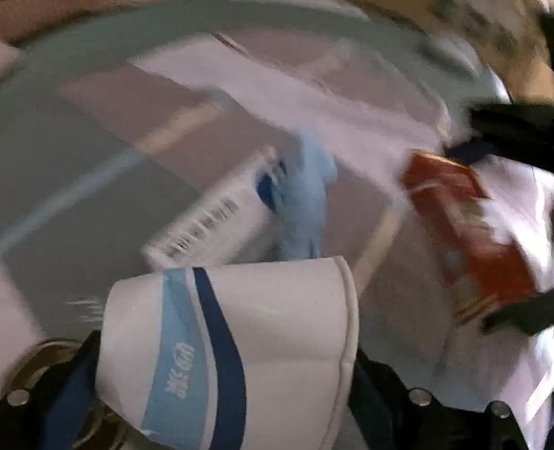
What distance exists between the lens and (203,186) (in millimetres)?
239

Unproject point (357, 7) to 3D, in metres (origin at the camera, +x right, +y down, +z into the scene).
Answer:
(0.364, -0.867, 1.030)

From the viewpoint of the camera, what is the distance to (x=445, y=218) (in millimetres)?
133

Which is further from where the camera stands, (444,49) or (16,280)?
(444,49)

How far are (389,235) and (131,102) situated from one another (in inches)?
11.56

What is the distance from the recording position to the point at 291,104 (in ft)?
1.139

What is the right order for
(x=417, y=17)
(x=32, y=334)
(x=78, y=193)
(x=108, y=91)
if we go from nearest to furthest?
1. (x=32, y=334)
2. (x=78, y=193)
3. (x=108, y=91)
4. (x=417, y=17)

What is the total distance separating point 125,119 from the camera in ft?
0.934

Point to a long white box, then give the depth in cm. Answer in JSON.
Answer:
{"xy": [215, 223], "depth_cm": 19.0}

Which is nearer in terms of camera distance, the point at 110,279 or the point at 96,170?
the point at 110,279

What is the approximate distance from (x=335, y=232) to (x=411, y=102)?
1.064 feet

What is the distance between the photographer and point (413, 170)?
15.2 cm

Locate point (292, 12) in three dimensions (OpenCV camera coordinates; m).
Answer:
(0.071, -0.595, 0.745)

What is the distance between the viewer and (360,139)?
1.066ft

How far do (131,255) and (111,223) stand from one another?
3.3 cm

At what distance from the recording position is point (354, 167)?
29.2 centimetres

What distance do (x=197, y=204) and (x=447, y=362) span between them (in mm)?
213

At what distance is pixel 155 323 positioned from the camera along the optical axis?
0.294ft
